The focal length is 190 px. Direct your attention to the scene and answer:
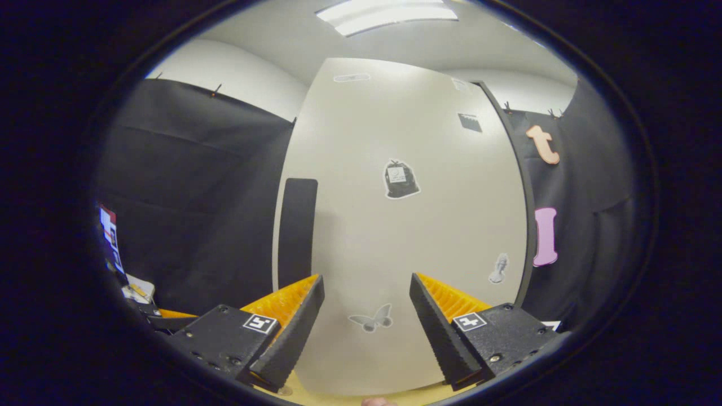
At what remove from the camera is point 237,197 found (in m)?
0.666

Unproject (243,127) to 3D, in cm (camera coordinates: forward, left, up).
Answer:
(76.8, 67.7, 51.5)

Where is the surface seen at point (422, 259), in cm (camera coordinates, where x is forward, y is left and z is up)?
(22.0, -8.0, -7.9)

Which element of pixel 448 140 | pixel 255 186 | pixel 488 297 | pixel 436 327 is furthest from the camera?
pixel 255 186

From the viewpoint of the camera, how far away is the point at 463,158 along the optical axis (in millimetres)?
244

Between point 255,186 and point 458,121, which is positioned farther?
point 255,186

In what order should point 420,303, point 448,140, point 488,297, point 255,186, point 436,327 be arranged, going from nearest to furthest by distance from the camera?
point 436,327
point 420,303
point 488,297
point 448,140
point 255,186

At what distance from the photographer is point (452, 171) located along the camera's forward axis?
0.241 m

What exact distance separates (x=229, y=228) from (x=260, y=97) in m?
1.389

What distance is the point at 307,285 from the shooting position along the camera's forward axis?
0.427 ft

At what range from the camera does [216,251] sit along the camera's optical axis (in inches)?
21.47

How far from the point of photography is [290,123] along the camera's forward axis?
3.470 ft

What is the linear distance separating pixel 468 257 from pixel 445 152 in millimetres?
182

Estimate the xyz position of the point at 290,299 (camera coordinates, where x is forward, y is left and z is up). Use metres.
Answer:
(0.104, 0.051, -0.073)

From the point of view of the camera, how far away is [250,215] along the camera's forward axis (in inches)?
29.03

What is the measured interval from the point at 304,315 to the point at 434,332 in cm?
8.4

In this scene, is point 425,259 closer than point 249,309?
No

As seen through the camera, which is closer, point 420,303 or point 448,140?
point 420,303

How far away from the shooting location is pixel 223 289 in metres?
0.521

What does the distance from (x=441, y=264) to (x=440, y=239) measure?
39 mm

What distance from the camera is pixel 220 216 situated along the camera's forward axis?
23.56 inches

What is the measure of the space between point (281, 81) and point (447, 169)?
2056 mm

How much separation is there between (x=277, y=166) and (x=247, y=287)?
75.4 centimetres
